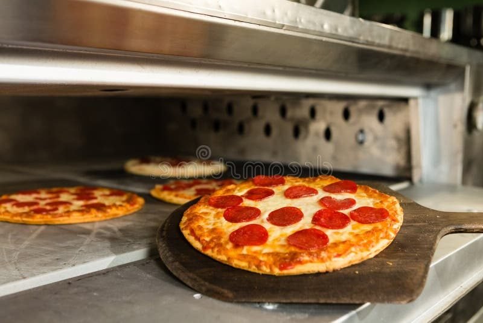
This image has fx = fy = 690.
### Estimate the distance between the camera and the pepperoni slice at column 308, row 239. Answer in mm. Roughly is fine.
around 750 millimeters

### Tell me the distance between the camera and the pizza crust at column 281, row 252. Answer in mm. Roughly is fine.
around 736 millimeters

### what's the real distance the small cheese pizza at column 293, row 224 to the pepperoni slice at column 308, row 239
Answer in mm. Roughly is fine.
around 58 millimeters

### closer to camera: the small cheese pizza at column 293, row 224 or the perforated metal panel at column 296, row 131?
the small cheese pizza

